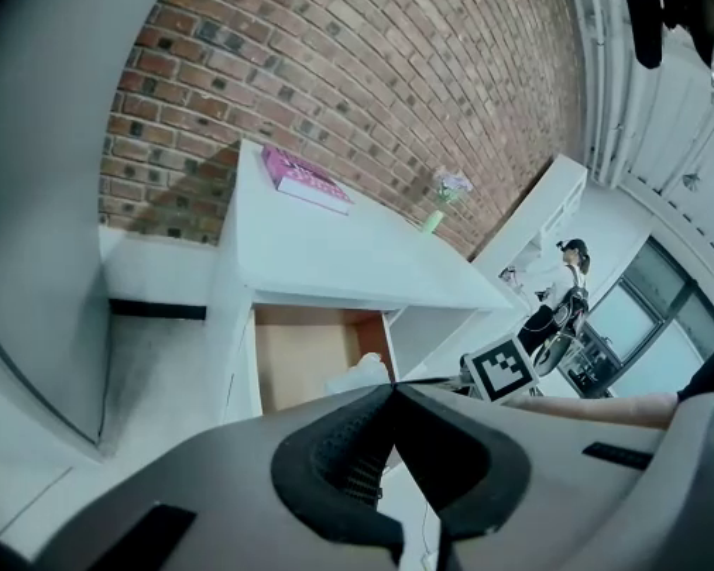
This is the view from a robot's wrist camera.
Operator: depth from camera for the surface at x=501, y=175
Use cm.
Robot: 114.9 cm
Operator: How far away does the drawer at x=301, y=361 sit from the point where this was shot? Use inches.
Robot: 17.1 in
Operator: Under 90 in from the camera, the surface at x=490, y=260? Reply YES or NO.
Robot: YES
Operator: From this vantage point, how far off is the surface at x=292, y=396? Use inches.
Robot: 15.3 in
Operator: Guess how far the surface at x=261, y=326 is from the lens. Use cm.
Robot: 41.0 cm
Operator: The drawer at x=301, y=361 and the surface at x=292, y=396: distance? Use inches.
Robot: 2.9 in
